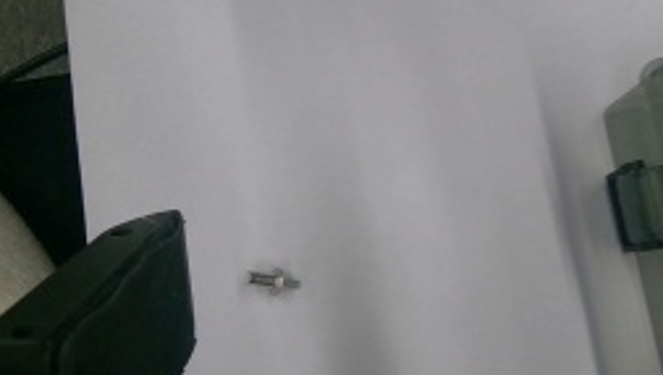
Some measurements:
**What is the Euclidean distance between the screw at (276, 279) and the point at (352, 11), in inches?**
Just about 3.7 in.

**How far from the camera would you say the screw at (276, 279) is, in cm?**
17.7 cm, roughly.

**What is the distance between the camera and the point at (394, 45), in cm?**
19.6 cm from the camera.

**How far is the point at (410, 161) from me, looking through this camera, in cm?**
I'd estimate 19.0 cm.

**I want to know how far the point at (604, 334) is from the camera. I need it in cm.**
Roughly 18.1 cm.

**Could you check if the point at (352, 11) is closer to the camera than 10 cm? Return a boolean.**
false

